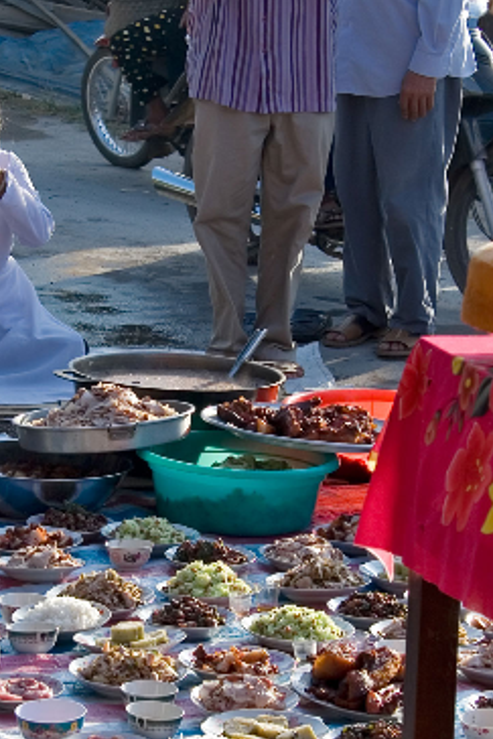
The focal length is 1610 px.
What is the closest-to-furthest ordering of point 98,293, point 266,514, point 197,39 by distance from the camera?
point 266,514 < point 197,39 < point 98,293

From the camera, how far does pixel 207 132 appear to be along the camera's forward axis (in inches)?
242

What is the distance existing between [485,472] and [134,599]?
200 centimetres

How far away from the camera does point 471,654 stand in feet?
12.3

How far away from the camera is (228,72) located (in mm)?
6049

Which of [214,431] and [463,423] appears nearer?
[463,423]

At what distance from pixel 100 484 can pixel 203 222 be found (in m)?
1.82

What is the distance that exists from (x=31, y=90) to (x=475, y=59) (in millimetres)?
8173

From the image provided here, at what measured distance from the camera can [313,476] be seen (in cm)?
450

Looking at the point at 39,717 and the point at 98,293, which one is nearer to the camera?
the point at 39,717

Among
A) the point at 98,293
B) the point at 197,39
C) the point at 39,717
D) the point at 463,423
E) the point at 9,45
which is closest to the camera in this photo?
the point at 463,423

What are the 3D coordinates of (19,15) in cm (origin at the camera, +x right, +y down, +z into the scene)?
(-222, -345, 1575)

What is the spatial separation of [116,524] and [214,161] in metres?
2.04

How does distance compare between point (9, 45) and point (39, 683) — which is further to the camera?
point (9, 45)

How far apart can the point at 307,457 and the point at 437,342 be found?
2248 mm

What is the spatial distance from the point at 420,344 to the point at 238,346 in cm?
379

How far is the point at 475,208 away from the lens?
23.0ft

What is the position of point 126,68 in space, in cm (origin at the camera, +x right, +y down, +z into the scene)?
(-61, -153, 819)

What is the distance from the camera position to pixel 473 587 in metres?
2.11

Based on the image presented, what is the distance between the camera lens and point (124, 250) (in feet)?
27.7

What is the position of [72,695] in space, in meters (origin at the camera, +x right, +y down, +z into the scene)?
(-0.39, 0.73, 3.56)

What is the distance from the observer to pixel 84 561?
14.4 ft

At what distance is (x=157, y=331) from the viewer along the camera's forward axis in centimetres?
681
